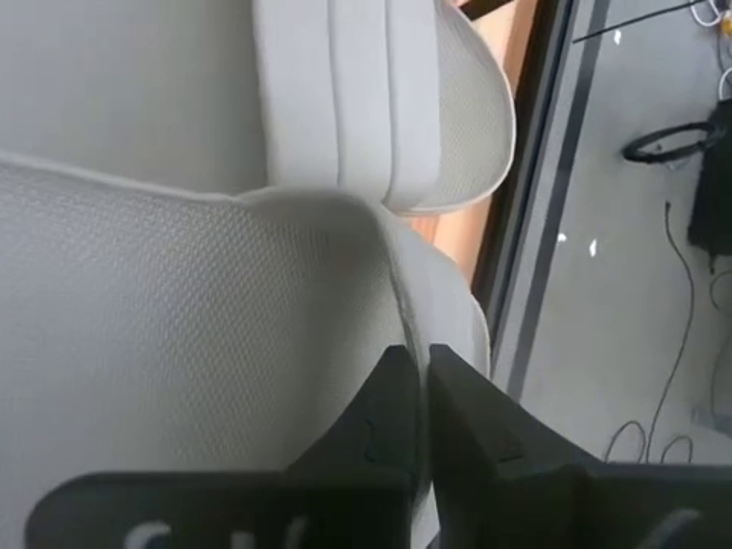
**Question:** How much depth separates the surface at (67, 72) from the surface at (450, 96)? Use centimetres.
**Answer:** 6 cm

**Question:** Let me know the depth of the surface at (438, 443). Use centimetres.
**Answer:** 9 cm

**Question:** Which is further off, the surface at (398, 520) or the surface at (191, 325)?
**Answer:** The surface at (191, 325)

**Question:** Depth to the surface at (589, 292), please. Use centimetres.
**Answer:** 172 cm

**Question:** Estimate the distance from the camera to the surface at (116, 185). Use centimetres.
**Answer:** 14 cm

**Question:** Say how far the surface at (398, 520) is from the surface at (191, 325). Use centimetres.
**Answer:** 11 cm

